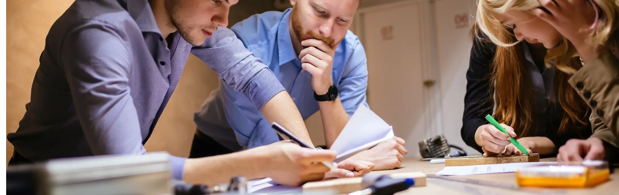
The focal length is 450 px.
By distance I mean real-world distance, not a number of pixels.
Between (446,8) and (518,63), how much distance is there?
5.14 ft

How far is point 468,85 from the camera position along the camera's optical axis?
1.46 meters

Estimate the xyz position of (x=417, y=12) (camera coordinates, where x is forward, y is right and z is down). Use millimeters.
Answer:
(2826, 681, -538)

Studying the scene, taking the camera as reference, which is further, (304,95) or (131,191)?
(304,95)

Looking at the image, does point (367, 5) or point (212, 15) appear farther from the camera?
point (367, 5)

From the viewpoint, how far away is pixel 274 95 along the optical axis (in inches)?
43.8

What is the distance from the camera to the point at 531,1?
85cm

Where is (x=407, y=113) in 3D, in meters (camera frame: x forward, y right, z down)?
(2.87, 0.63, 0.10)

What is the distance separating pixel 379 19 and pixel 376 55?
0.78ft

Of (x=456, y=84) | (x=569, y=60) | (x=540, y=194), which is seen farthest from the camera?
(x=456, y=84)

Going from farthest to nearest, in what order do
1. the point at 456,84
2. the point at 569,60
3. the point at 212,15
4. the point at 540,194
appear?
the point at 456,84, the point at 569,60, the point at 212,15, the point at 540,194

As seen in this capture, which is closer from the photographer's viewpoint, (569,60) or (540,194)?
(540,194)

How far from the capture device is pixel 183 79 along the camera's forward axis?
1.00 meters

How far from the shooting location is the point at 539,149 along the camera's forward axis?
4.02ft

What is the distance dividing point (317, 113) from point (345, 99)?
95 millimetres

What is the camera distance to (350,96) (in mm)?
1339

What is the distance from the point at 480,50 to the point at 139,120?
3.44ft

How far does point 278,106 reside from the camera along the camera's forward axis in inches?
43.6

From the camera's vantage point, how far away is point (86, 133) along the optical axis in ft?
2.12

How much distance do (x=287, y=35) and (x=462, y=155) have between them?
24.7 inches

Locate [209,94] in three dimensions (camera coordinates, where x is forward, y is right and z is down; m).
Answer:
(1.35, -0.30, -0.01)

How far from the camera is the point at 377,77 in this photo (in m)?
2.98

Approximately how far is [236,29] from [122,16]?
55 centimetres
